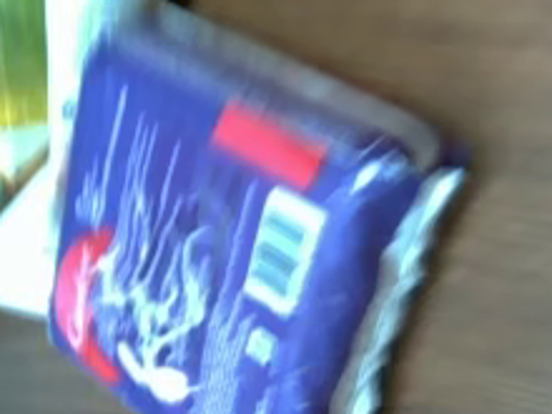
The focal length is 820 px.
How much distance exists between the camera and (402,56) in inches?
10.16

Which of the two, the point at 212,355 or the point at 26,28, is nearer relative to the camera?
the point at 212,355

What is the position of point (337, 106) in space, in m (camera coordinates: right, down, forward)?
(0.018, -0.028, 0.234)

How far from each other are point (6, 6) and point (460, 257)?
19.8 cm

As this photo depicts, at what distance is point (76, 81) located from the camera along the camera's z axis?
28.9cm

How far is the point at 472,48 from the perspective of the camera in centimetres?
24.3

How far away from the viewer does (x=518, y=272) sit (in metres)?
0.244

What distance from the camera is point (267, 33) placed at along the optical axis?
0.291m

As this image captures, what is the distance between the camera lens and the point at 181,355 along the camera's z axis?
25.8 cm

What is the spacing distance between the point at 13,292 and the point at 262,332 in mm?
145

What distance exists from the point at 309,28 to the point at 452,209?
79 millimetres

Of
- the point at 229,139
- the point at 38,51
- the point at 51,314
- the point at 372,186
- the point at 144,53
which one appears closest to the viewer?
the point at 372,186

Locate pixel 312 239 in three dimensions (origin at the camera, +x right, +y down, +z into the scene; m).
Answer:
(0.010, 0.009, 0.222)

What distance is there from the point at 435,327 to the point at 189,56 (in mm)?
118

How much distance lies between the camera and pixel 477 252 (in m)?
0.251

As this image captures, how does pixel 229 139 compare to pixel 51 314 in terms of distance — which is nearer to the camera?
pixel 229 139

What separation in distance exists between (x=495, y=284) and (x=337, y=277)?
0.057 metres

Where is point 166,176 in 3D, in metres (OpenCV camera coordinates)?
(-0.033, -0.009, 0.252)

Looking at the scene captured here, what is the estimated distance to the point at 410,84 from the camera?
258 millimetres

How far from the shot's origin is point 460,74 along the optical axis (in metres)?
0.246

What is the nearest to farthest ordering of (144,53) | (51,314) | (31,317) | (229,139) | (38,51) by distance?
(229,139), (144,53), (51,314), (38,51), (31,317)

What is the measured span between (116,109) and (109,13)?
4.1 cm
